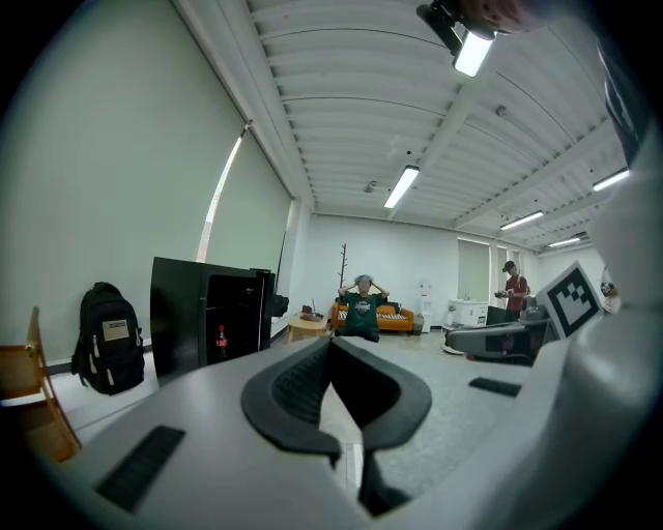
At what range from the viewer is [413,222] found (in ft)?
12.525

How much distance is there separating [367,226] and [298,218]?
1896mm

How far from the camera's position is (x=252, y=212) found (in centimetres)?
173.4

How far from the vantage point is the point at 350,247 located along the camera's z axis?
12.899 ft

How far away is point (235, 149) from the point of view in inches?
47.68

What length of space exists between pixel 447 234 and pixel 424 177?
2425 mm

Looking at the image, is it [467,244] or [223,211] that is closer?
[223,211]

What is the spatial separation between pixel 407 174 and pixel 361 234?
2215 millimetres

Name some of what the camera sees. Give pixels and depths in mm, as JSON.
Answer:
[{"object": "bottle", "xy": [219, 342], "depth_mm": 599}]

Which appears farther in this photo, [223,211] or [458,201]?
[458,201]

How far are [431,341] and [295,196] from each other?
4.066 m

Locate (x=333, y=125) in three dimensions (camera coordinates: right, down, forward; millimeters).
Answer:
(44, -1712, 1633)

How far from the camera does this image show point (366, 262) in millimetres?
3857

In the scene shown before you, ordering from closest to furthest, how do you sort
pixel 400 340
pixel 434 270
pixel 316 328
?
1. pixel 316 328
2. pixel 400 340
3. pixel 434 270

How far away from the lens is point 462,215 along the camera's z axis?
10.780 ft

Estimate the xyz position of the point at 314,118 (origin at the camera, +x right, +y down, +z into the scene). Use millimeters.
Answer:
(-190, -1750, 1536)

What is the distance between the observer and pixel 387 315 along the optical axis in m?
3.230

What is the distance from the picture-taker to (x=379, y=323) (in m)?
2.965
